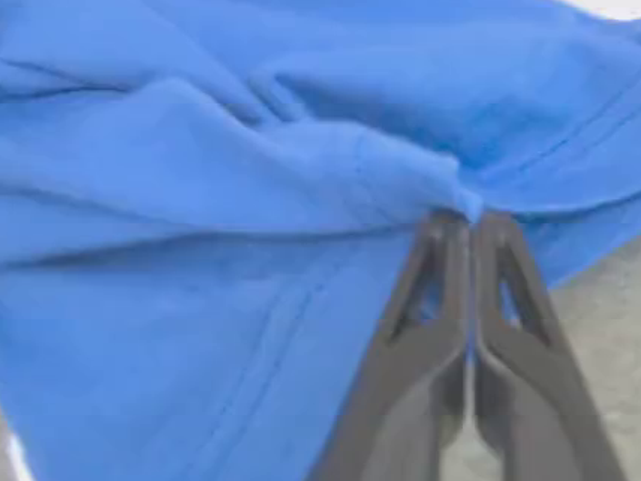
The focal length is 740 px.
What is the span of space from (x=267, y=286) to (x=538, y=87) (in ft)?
0.229

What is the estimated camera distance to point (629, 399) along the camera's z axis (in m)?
0.132

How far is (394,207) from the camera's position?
5.64 inches

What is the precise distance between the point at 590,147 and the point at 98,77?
119 mm

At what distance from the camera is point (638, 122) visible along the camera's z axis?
0.429 feet

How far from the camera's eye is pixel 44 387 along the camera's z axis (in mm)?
175

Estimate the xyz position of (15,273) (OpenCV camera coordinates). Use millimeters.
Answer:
(-70, 7, 189)

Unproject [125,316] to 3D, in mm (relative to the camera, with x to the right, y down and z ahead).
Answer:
(-41, 16, 173)

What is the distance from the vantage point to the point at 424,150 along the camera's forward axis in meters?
0.140

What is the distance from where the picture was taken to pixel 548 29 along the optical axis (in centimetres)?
14.1

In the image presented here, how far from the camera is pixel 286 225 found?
6.14 inches

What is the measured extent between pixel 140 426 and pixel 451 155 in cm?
8.4

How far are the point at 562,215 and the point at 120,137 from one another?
99 millimetres

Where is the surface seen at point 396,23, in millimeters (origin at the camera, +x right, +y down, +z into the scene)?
(18, -51, 170)

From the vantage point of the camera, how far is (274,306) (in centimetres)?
15.9

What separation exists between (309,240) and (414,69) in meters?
0.042

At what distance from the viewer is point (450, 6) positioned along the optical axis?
16.5 centimetres
